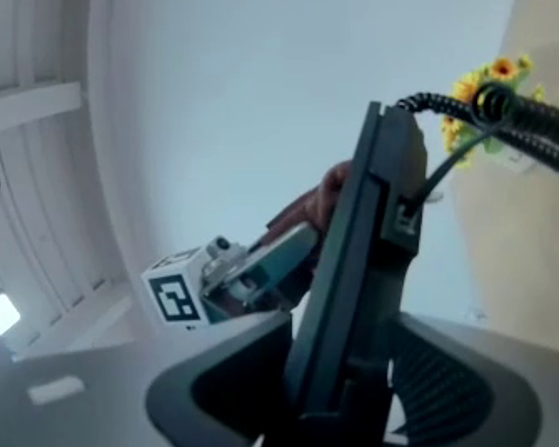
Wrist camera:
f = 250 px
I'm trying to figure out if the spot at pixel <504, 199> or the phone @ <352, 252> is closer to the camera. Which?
It's the phone @ <352, 252>.

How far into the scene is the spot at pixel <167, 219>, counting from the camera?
149.3 cm, roughly.

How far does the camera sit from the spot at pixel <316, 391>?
Approximately 9.3 cm.

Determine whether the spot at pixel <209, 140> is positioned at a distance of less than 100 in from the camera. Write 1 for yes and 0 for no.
1

